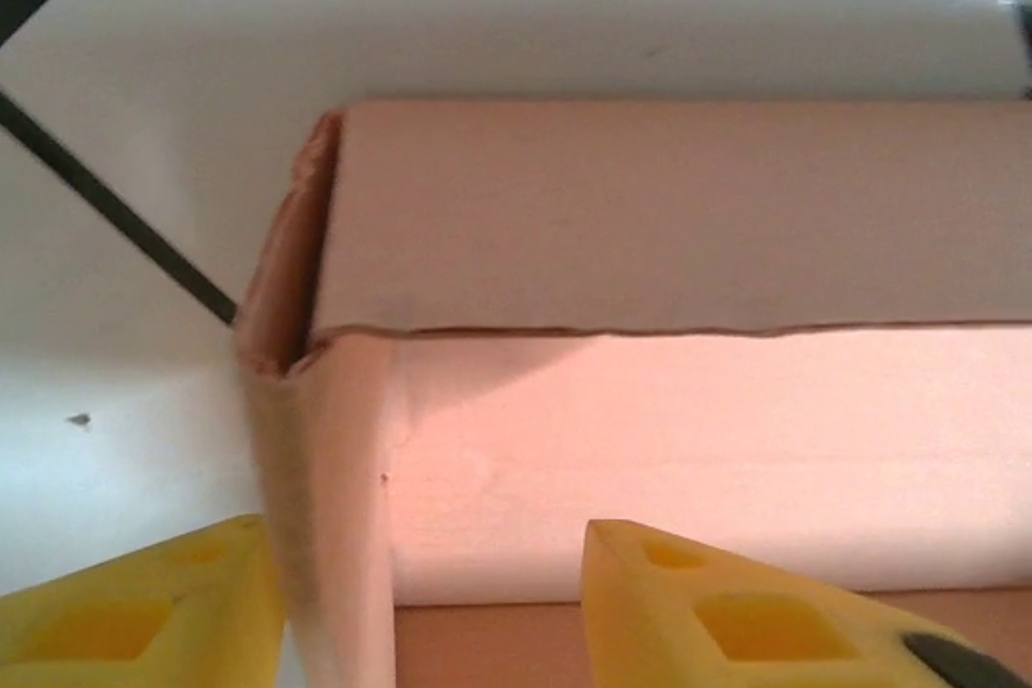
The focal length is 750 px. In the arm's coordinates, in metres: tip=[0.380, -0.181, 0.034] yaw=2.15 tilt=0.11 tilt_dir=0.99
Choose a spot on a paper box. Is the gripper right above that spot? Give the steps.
Paper box: pixel (722, 325)
Going straight down, the gripper lands at: (425, 416)
Error right in the image: about 0.021 m
Error up in the image: about 0.047 m
Image right, in the arm's axes = (cos(yaw), sin(yaw)) = (cos(2.15), sin(2.15)) = (-0.547, 0.837)
Image up, in the arm's axes = (-sin(yaw), cos(yaw)) = (-0.837, -0.547)
Move = error right * image right + error up * image up = 0.021 * (-0.547, 0.837) + 0.047 * (-0.837, -0.547) = (-0.051, -0.008) m
New position = tip + move = (0.380, -0.181) + (-0.051, -0.008) = (0.329, -0.189) m
Distance to move = sqrt((-0.051)^2 + (-0.008)^2) = 0.052 m
Lined up (within 0.02 m)? 0.052 >= 0.02, so no
